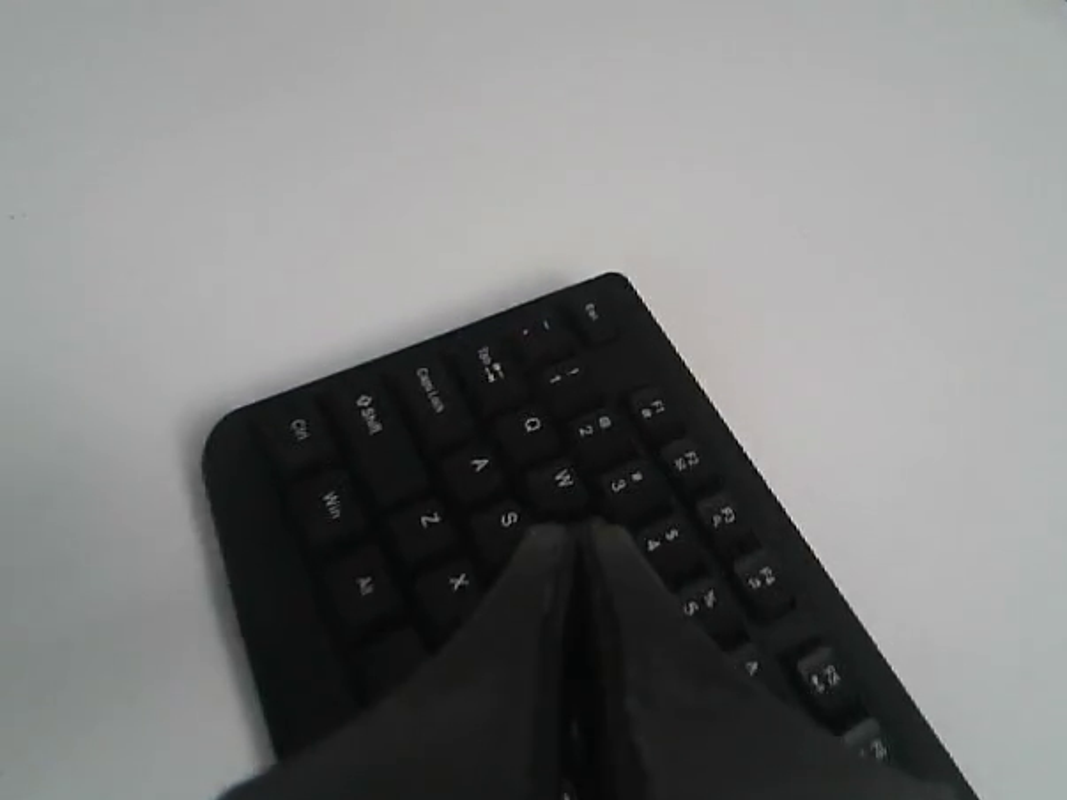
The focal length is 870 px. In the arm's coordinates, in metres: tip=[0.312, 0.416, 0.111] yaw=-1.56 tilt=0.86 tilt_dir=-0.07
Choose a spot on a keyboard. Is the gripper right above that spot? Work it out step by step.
Keyboard: at (381, 487)
Going straight down, the gripper lands at: (512, 743)
Offset right in the picture ≈ -0.038 m
Offset up in the picture ≈ 0.061 m
Picture right, in the arm's axes = (cos(yaw), sin(yaw)) = (cos(-1.56), sin(-1.56)) = (0.011, -1.000)
Picture up, in the arm's axes = (-sin(yaw), cos(yaw)) = (1.000, 0.011)
Move = offset right * picture right + offset up * picture up = -0.038 * (0.011, -1.000) + 0.061 * (1.000, 0.011) = (0.061, 0.039) m
Goal = tip + move = (0.312, 0.416) + (0.061, 0.039) = (0.373, 0.455) m
Length of the move = sqrt(0.061^2 + 0.039^2) = 0.072 m
Lined up (within 0.02 m)? 0.072 >= 0.02, so no
